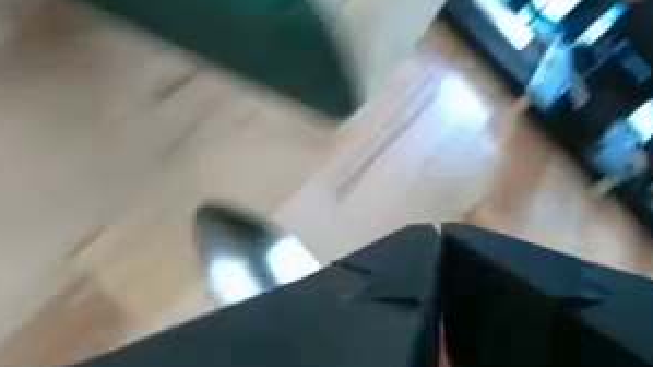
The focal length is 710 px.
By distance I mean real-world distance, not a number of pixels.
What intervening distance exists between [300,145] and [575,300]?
340 millimetres

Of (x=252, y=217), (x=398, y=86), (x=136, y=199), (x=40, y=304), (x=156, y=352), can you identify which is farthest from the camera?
(x=398, y=86)

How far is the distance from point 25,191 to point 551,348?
9.76 inches

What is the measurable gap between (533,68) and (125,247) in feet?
1.684

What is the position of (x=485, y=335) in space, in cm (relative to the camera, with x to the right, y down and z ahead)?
(1.8, 1.7, 8.0)

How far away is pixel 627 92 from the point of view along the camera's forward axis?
616 mm

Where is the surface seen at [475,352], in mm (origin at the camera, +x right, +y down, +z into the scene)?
(17, 20, 83)

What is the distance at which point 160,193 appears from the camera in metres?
0.314

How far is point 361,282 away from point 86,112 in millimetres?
270

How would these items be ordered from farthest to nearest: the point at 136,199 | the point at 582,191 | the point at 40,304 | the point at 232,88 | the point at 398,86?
the point at 582,191
the point at 398,86
the point at 232,88
the point at 136,199
the point at 40,304

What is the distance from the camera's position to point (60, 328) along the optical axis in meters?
0.250

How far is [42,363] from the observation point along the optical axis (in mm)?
239

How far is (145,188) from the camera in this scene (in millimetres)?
311

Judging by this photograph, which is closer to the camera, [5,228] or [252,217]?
[5,228]

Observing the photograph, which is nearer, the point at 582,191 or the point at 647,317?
the point at 647,317

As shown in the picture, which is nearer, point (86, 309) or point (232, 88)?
point (86, 309)

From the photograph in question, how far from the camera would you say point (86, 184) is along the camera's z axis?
29.2cm

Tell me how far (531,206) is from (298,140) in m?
0.225

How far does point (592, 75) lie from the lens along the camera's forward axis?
0.640 m

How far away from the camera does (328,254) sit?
0.358 metres

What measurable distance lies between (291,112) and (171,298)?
160mm

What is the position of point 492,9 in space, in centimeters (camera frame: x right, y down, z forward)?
(17.6, -18.4, 73.1)

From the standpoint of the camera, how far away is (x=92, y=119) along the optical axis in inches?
12.40
